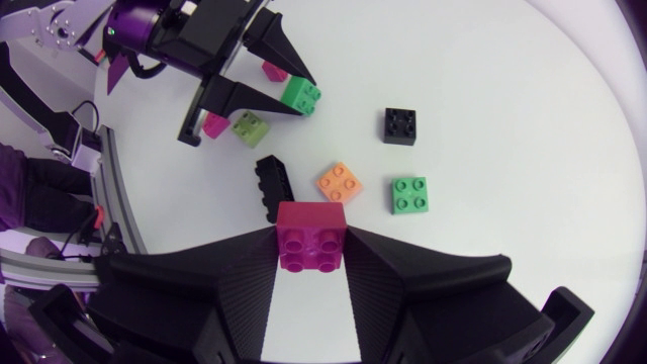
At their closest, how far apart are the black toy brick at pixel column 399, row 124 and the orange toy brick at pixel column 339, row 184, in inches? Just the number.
1.9

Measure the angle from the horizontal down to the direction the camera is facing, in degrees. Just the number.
73

